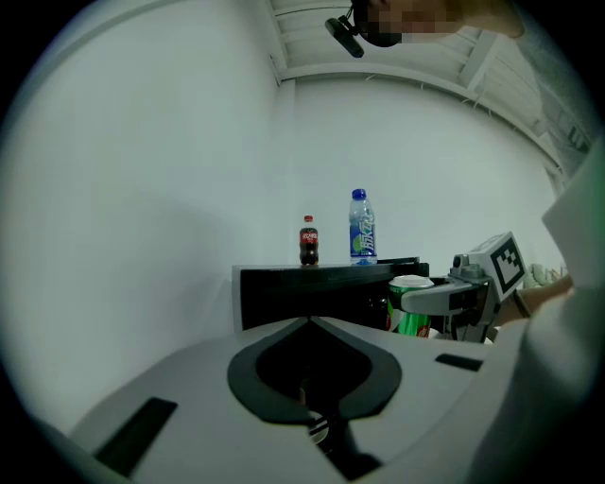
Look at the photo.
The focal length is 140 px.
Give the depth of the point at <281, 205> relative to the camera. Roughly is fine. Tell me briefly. 30 in, roughly.
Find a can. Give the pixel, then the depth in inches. <413, 326>, 5 in
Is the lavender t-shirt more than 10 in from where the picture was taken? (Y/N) I can't answer that: there isn't a lavender t-shirt in the photo.
